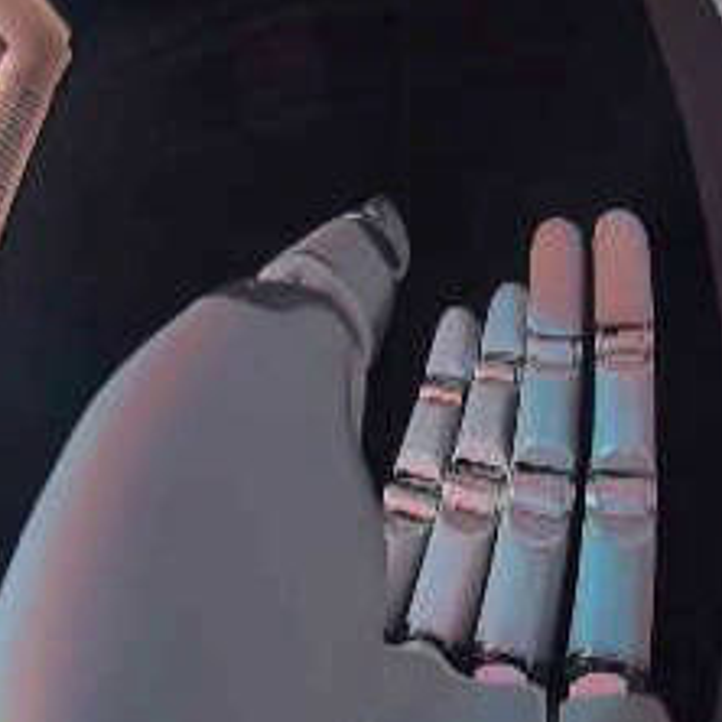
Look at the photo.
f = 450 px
From the camera's point of view, is the spot at pixel (x=102, y=99) or the spot at pixel (x=24, y=304) farther away? Use a full sentence.

Checking the spot at pixel (x=24, y=304) against the spot at pixel (x=102, y=99), the farther from the camera turns out to be the spot at pixel (x=102, y=99).

Range to the spot at pixel (x=203, y=43)? (in cm) A rough figure will do. Use a full sentence.

The z-distance from the camera to the spot at pixel (x=203, y=43) is 107 centimeters.

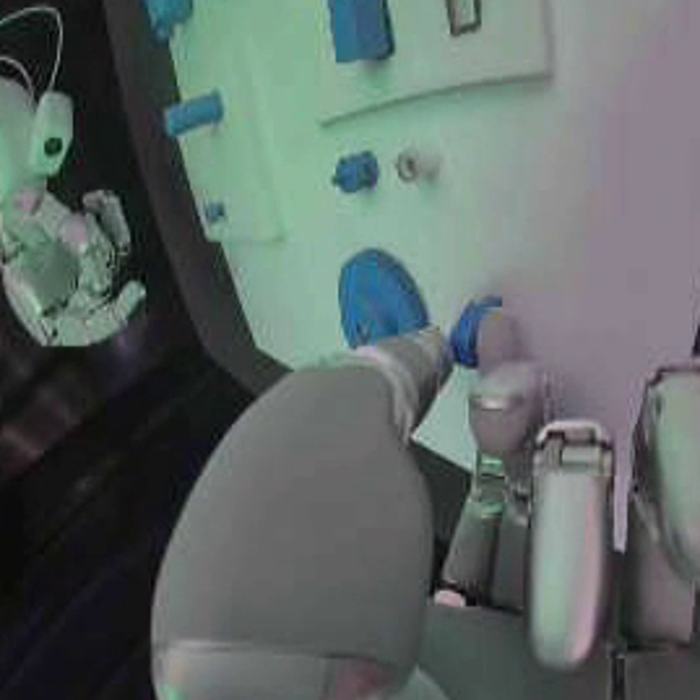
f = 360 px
From the camera's point of view, is the spot at pixel (x=552, y=206) or the spot at pixel (x=386, y=201) farther away? Use a full sentence.

Checking the spot at pixel (x=386, y=201) against the spot at pixel (x=552, y=206), the farther from the camera turns out to be the spot at pixel (x=386, y=201).

Range to the spot at pixel (x=685, y=160)? (in cm) A rough figure will do. Use a full sentence.

The z-distance from the camera to the spot at pixel (x=685, y=160) is 6 centimeters.

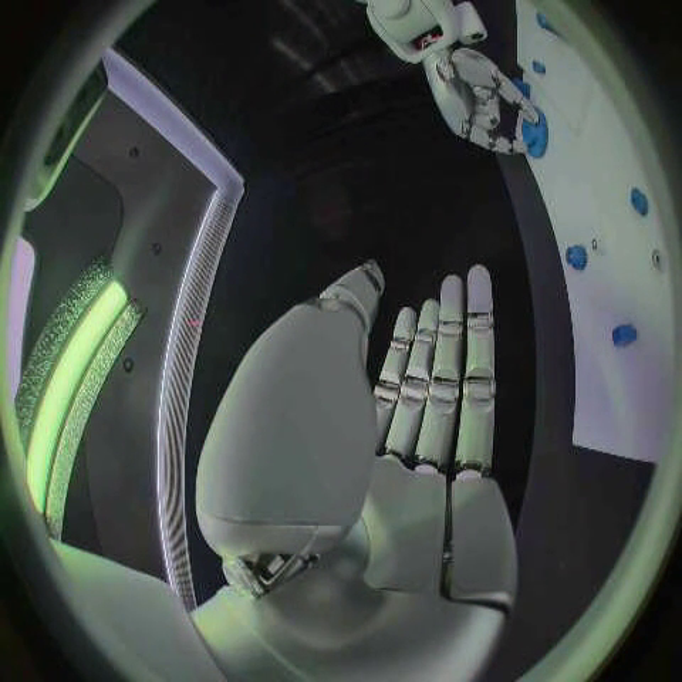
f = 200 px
From the camera's point of view, is the spot at pixel (x=219, y=311) or the spot at pixel (x=331, y=201) farther away? Use a full sentence.

Checking the spot at pixel (x=331, y=201) against the spot at pixel (x=219, y=311), the farther from the camera turns out to be the spot at pixel (x=219, y=311).

Range to the spot at pixel (x=365, y=210)? (in cm) A rough figure will do. Use a full sentence.

The z-distance from the camera to the spot at pixel (x=365, y=210) is 80 centimeters.

